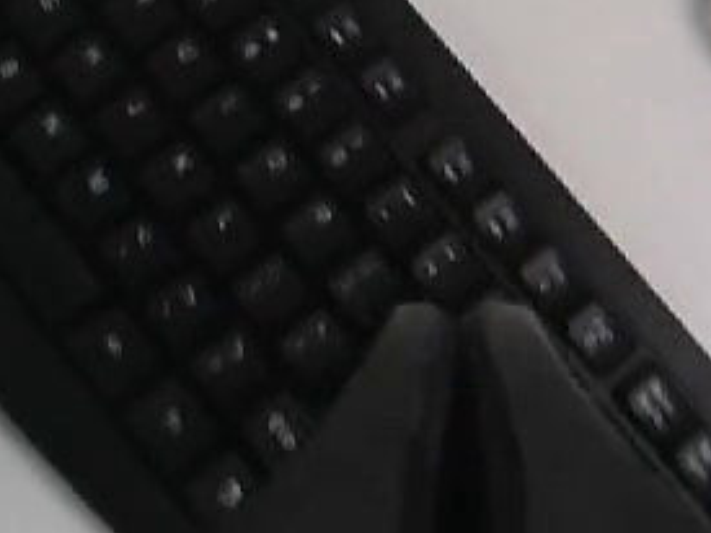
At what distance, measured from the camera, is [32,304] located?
1.091 feet

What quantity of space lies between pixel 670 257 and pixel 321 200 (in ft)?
0.340

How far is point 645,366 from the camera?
1.099 ft

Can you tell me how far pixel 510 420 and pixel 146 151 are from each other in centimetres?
25.4

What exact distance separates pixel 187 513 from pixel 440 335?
23.3 centimetres

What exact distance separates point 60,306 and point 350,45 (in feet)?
0.327

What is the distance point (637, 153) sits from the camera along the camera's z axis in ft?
1.198

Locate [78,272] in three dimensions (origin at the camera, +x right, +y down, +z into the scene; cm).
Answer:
(-7.0, 0.1, 33.1)

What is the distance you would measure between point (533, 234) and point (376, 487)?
0.258 metres

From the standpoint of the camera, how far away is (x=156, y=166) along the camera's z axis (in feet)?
1.095

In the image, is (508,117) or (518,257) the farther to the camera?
(508,117)

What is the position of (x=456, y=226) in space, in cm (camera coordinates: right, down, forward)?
(2.7, -1.0, 33.6)

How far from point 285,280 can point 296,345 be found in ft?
0.054

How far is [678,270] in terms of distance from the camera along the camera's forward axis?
1.187 ft

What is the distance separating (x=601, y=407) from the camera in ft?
1.091

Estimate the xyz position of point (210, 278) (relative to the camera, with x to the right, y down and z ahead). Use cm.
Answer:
(-3.7, 0.3, 33.3)

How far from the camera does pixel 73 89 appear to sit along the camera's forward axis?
0.335 m

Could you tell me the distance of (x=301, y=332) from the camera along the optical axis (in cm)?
33.1

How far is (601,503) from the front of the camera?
8.1cm
